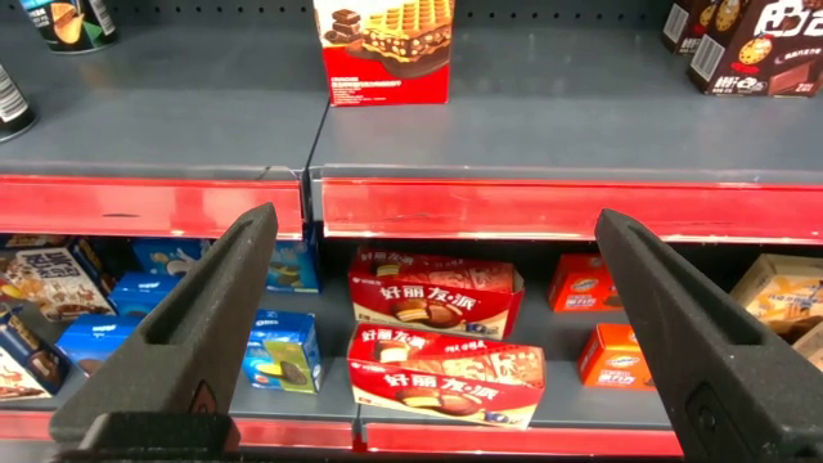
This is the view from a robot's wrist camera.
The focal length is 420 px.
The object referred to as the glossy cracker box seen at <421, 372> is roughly 0.231 meters long.
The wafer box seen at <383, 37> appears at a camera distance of 0.304 meters.
